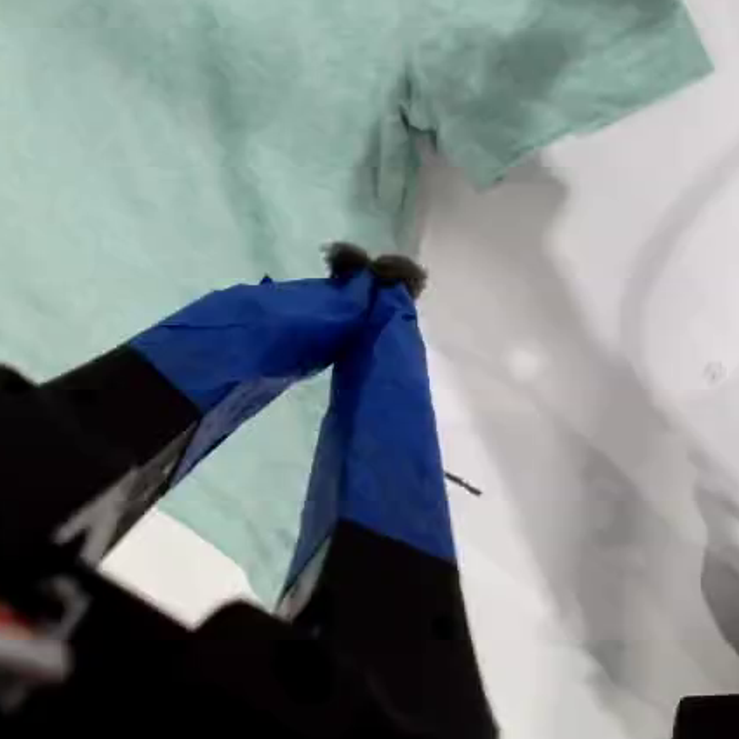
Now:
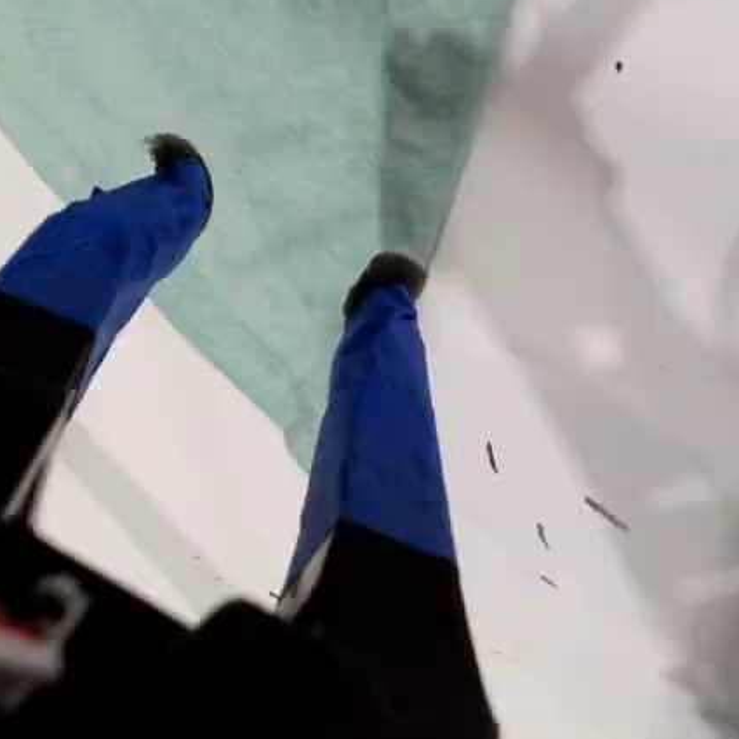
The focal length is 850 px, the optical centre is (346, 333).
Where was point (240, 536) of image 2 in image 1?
[163, 580]
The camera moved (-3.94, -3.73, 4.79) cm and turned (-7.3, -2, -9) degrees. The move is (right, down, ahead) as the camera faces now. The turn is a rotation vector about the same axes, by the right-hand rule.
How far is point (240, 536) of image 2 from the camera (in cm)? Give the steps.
Match in image 1: (163, 580)
Lens distortion: small
Without the rotation = (163, 580) rotated by (7.3, 2, 9) degrees = (171, 437)
Disparity in y = 437 - 536 = -99 px
Pixels from centre = 437 - 333 = 104 px
Depth = (focal length · move down - pixels from centre · move ahead) / disparity = (850 · (-3.73) - 104 · 4.79) / (-99) = (-3170.5 - 498.16) / (-99) = -3668.66 / (-99) = 37.1 cm
